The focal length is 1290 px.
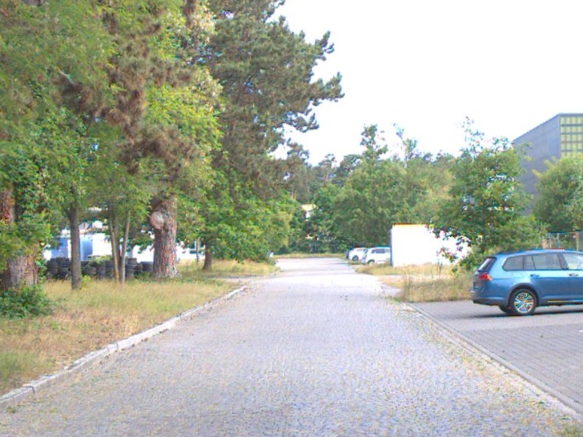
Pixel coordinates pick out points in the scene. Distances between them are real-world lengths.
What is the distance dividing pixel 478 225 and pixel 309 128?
54.6 feet

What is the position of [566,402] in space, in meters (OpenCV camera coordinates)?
(3.02, 1.92, 14.06)

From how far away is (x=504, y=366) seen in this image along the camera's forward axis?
18540 mm

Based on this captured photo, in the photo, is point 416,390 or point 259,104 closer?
point 416,390

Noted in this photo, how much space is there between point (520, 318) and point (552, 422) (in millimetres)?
17787

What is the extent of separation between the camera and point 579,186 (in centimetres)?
7697

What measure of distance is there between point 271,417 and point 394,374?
4.53 m

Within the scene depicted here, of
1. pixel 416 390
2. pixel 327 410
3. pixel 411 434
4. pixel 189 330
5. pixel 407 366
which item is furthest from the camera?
pixel 189 330

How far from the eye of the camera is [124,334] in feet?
80.5

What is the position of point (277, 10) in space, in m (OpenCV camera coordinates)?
(-0.57, -8.21, 53.79)

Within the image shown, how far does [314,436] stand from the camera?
10730 mm

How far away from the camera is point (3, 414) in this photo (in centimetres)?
1400

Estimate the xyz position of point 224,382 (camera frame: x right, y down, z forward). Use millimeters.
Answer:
(-815, 1911, 15725)

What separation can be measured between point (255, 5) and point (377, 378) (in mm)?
35853

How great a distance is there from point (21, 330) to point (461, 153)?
23.5 meters

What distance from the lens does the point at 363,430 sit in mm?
11182

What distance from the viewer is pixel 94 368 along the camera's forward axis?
19.2m

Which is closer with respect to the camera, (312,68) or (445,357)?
(445,357)

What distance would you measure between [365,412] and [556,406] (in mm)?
2298

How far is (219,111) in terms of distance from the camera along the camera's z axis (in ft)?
147

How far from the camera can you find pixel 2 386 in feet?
49.5

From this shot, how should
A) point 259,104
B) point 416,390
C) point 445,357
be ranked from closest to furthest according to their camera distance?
point 416,390 → point 445,357 → point 259,104

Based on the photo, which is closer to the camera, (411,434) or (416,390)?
(411,434)
